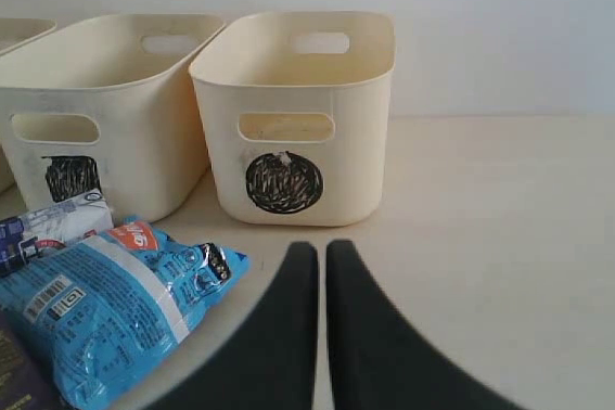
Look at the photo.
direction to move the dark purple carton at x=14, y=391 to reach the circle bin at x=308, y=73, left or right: right
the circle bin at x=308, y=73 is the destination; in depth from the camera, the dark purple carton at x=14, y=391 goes farther
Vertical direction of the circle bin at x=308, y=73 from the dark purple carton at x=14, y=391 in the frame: up
